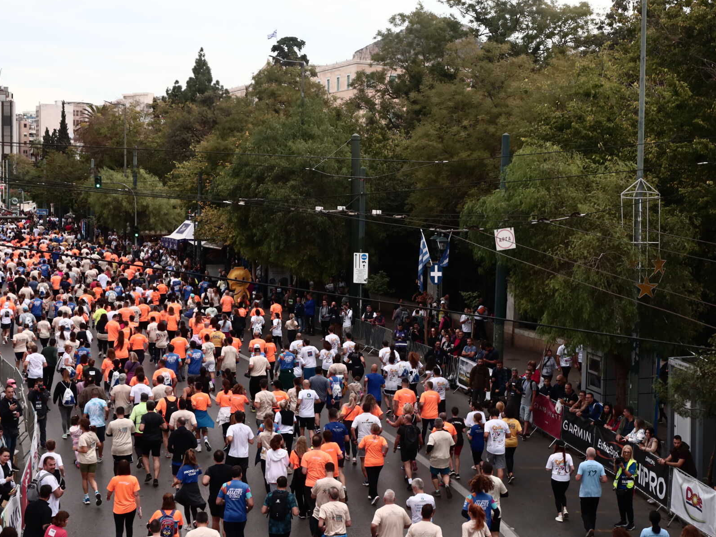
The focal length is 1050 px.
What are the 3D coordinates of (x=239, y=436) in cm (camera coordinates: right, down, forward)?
(-176, 249, 1547)

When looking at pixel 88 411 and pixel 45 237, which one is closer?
pixel 88 411

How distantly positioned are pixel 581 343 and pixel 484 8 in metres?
42.9

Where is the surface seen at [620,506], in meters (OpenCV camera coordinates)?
(3.80, 3.45, 15.19)

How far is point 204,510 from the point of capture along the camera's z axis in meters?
12.4

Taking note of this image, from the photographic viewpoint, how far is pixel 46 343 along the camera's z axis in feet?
86.5

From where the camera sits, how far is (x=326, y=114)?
42.5 metres

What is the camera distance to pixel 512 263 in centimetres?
2568

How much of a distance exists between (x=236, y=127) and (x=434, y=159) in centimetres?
2828

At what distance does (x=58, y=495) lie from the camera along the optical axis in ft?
44.9

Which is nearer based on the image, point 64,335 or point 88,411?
point 88,411

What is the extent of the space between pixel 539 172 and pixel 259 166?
17.3 metres

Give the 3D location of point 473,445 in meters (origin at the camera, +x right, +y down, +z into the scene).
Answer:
(1.93, 2.95, 17.47)

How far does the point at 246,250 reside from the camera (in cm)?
4137

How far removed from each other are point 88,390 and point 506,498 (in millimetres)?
7395

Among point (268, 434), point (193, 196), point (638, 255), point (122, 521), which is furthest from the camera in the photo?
point (193, 196)

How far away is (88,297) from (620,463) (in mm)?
19309

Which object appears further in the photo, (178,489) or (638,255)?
(638,255)

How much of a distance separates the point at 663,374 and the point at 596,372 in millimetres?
2949

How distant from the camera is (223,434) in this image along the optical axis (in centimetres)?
2002

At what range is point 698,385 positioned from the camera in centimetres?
1529

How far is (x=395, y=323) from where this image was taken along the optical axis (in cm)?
3256

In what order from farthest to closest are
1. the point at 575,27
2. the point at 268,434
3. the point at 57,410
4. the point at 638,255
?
the point at 575,27, the point at 57,410, the point at 638,255, the point at 268,434
